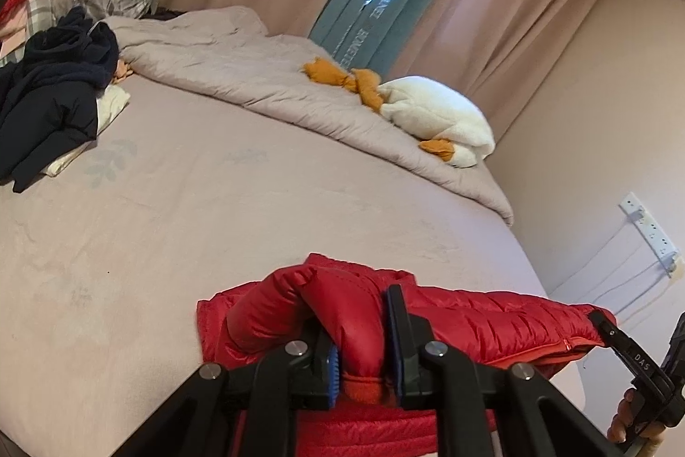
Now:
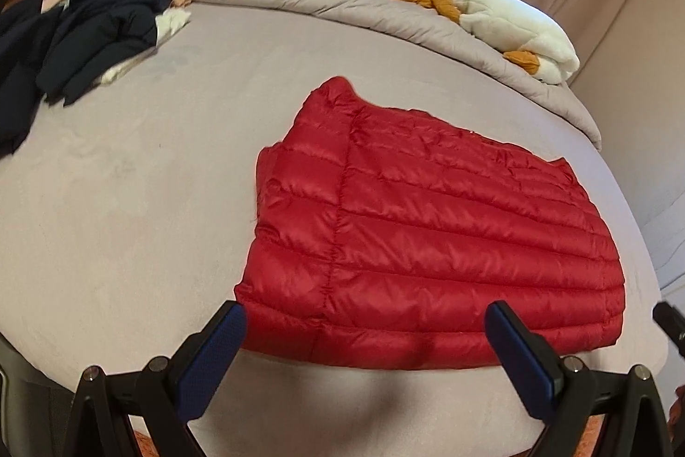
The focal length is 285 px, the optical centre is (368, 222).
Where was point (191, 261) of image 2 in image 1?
[155, 388]
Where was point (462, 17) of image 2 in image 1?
[383, 107]
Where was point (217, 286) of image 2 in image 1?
hidden
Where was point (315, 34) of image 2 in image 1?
[241, 134]
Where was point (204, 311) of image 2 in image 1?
hidden
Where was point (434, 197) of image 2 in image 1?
hidden
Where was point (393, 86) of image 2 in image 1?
[308, 200]
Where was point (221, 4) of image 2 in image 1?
[159, 81]
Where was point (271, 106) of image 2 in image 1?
[200, 234]
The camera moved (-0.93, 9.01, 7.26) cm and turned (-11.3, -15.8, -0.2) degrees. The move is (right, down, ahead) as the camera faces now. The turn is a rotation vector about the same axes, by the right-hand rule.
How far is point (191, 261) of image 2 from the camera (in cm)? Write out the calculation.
Same point in image 1: (155, 388)
Lens distortion: too large to triangulate
Estimated depth ≈ 19.6 cm
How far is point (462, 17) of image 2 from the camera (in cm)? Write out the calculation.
Same point in image 1: (383, 107)
Lens distortion: too large to triangulate
Estimated depth ≈ 68.5 cm
